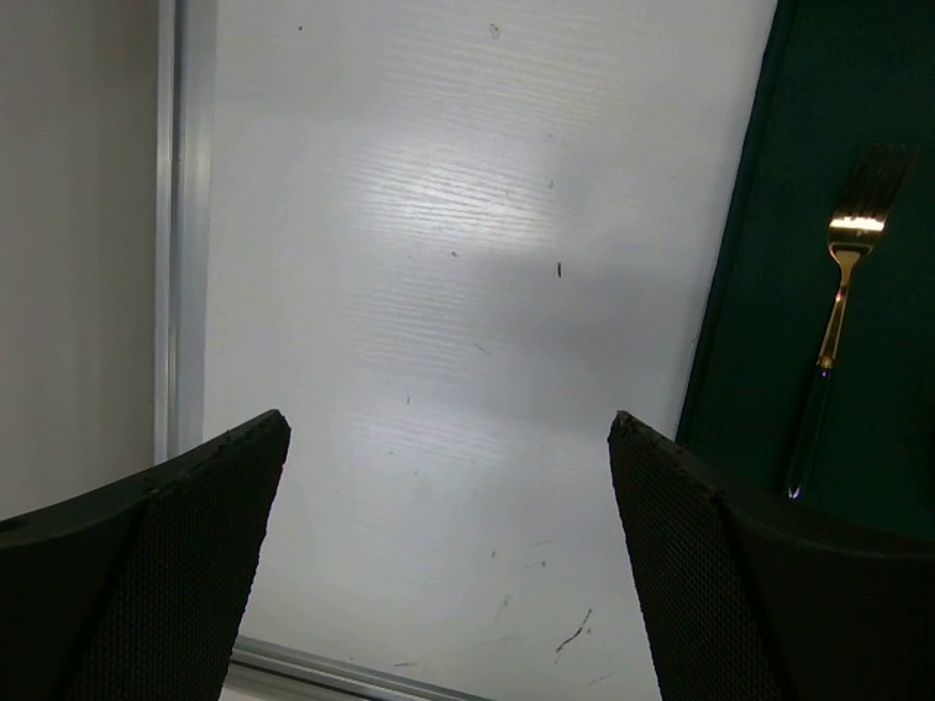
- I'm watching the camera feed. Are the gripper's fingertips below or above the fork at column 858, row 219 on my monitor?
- below
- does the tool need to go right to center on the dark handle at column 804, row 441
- yes
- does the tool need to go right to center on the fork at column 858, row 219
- yes
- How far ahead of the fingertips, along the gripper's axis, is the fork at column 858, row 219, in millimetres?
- 148 mm
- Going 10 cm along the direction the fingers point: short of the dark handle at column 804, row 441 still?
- no
